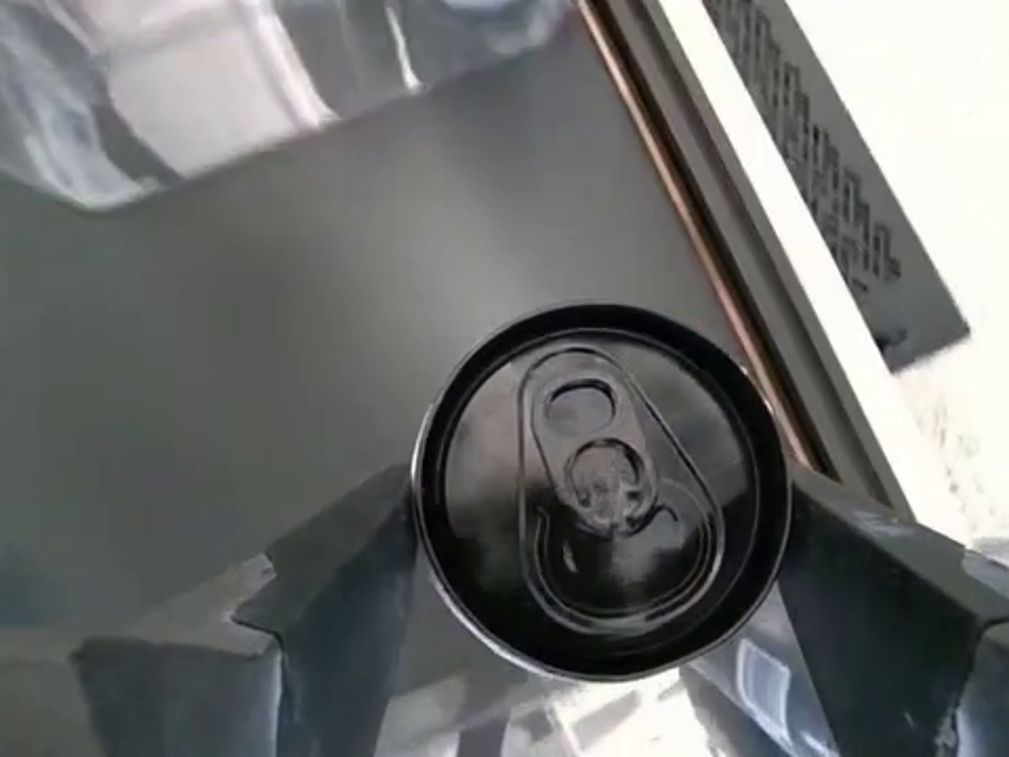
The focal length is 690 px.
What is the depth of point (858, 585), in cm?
7.8
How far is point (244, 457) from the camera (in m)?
0.257
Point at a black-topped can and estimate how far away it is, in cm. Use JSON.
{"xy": [602, 516], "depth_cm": 10.1}
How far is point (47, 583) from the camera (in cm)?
24.7
